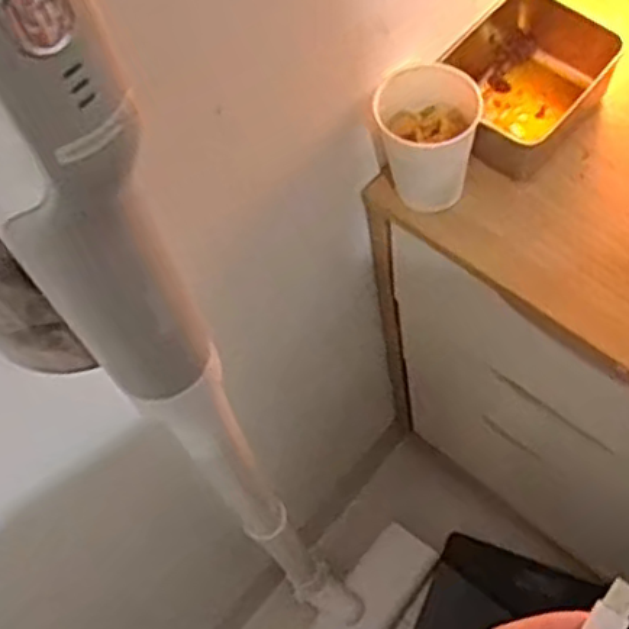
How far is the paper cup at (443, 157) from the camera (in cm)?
62.4
